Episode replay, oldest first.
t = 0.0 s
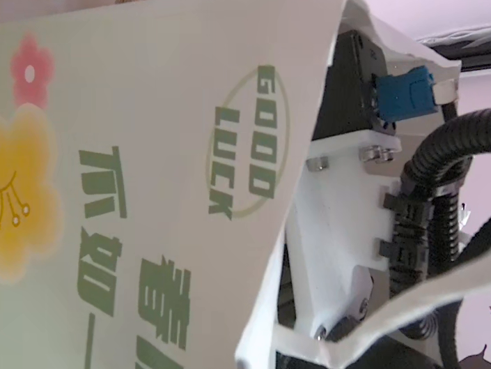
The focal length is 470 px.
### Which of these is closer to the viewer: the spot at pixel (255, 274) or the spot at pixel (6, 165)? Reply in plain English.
Looking at the spot at pixel (255, 274) and the spot at pixel (6, 165), the camera sits closer to the spot at pixel (255, 274).

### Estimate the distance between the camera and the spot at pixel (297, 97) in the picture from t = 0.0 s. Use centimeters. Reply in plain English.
The spot at pixel (297, 97) in the picture from t = 0.0 s sits 9.4 cm from the camera.

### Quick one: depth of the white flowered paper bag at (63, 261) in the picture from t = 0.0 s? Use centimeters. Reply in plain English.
The scene depth at the white flowered paper bag at (63, 261) in the picture from t = 0.0 s is 13.6 cm.

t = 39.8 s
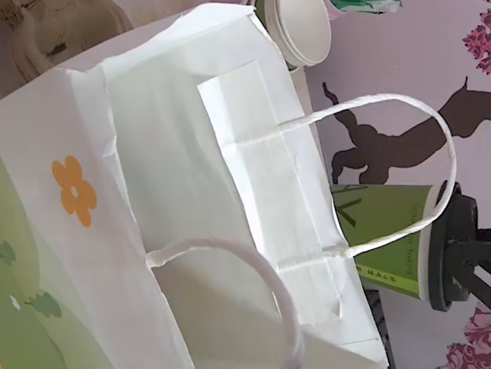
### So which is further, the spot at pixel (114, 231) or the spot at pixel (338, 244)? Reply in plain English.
Seen from the camera, of the spot at pixel (114, 231) and the spot at pixel (338, 244) the further one is the spot at pixel (338, 244).

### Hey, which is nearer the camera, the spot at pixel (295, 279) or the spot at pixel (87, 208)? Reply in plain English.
From the camera's viewpoint, the closer of the spot at pixel (295, 279) and the spot at pixel (87, 208) is the spot at pixel (87, 208).

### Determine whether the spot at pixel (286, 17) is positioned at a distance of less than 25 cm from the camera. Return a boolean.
False

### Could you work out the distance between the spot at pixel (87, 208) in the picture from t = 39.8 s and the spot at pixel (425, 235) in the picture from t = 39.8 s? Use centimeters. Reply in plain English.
As the crow flies, the spot at pixel (87, 208) in the picture from t = 39.8 s to the spot at pixel (425, 235) in the picture from t = 39.8 s is 24.3 cm.

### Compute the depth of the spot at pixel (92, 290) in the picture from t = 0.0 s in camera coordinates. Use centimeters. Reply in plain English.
The scene depth at the spot at pixel (92, 290) in the picture from t = 0.0 s is 12.8 cm.

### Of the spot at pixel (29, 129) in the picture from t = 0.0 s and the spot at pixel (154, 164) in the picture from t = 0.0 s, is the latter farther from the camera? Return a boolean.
False

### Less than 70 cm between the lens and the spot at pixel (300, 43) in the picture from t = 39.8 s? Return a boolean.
True

